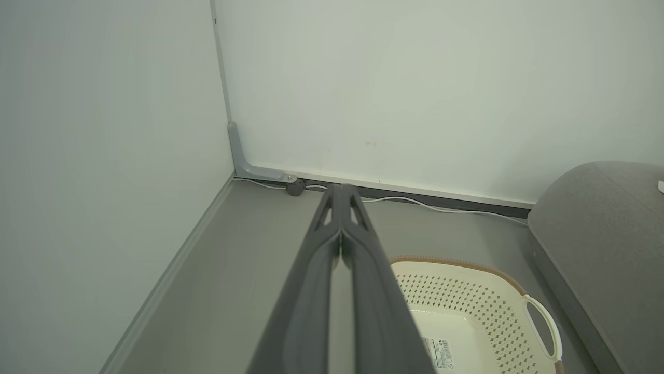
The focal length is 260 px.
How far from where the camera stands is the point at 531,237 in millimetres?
618

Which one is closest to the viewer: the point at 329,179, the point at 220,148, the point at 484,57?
the point at 484,57

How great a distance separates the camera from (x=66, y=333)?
0.291m

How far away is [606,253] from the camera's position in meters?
0.423

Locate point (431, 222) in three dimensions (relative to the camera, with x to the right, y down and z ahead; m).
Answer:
(0.292, 0.123, 0.737)

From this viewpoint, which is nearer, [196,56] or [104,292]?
[104,292]

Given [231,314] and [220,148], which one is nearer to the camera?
[231,314]

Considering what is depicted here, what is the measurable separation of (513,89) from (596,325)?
0.505 meters

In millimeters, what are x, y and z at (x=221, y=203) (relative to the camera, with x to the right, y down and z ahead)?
(-308, 66, 708)

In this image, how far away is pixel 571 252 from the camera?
0.494 m

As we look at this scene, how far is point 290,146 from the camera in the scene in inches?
28.84

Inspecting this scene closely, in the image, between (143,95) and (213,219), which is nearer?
(143,95)

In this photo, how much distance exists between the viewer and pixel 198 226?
0.590 m

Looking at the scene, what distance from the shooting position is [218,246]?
0.603 metres

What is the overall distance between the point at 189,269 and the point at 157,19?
48.1 cm

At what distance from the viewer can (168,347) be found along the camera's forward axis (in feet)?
1.401

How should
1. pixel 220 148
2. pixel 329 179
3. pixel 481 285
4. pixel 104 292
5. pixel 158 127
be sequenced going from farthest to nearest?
1. pixel 329 179
2. pixel 220 148
3. pixel 481 285
4. pixel 158 127
5. pixel 104 292

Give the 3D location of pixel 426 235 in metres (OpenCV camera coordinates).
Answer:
(0.263, 0.151, 0.698)

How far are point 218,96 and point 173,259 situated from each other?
378mm

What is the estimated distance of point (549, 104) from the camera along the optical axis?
597mm

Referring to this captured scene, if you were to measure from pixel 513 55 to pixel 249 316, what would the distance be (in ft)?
2.577

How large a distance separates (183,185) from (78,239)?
220 millimetres

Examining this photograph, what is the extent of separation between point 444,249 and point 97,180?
0.717 m
